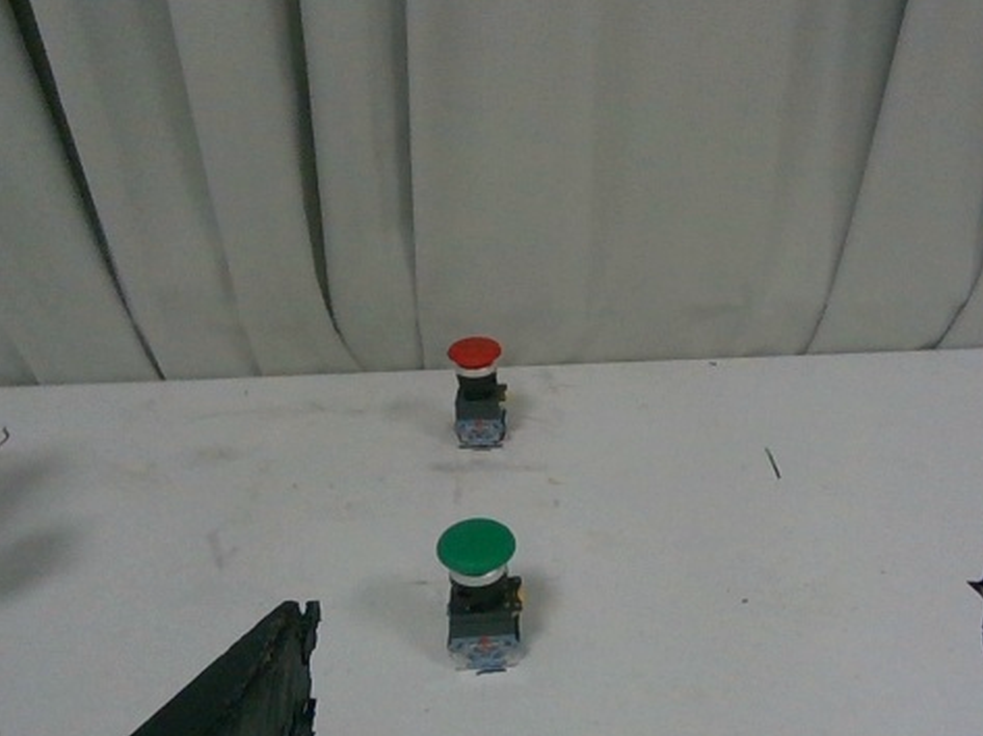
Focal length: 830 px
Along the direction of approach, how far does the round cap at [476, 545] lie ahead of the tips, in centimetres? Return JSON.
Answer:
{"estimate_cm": 24.0}
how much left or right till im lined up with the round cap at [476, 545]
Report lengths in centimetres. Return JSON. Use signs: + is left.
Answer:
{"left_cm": 4.4}
